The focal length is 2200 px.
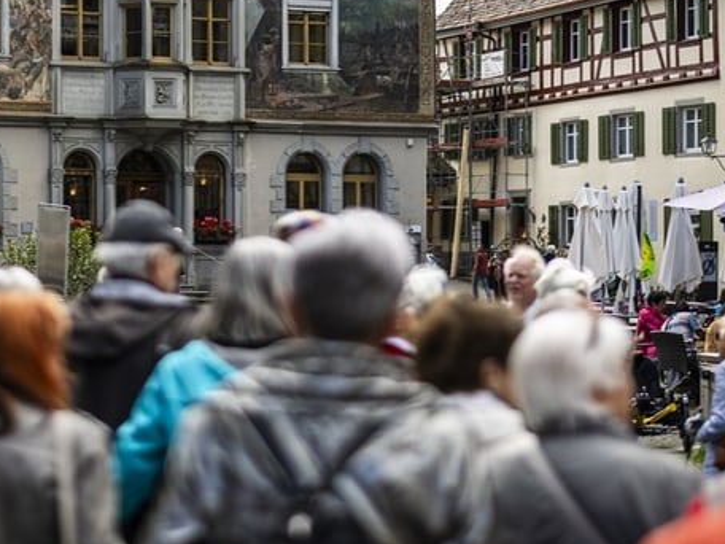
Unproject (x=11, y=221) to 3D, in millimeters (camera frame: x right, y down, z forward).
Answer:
(-6528, -934, 40771)

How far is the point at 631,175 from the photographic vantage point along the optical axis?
56.2 meters

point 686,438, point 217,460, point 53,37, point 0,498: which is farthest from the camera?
point 53,37

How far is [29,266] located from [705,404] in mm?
19023

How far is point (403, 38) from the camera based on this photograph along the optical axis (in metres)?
44.5

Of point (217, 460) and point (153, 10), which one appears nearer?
point (217, 460)

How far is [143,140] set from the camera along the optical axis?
1660 inches

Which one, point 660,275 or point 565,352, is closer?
point 565,352

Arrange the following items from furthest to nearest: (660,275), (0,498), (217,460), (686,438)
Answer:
(660,275), (686,438), (0,498), (217,460)

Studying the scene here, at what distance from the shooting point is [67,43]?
41.8 m

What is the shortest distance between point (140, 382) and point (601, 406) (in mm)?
2469

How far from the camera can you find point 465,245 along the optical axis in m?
69.0

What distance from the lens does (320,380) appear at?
13.4 feet

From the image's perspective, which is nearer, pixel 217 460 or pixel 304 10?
pixel 217 460

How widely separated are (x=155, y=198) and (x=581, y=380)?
125 feet

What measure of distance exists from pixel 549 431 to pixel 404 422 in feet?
2.10

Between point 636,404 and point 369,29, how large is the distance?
26072 mm

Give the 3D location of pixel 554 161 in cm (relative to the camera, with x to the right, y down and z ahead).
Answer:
(531, -307, 6144)

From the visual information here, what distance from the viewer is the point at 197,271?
42000 millimetres

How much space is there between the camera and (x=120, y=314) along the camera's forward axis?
6.86 metres

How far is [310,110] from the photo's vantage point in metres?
43.5

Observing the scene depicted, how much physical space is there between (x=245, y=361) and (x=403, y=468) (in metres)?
1.90

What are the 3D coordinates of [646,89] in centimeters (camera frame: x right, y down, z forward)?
(713, -458, 5575)
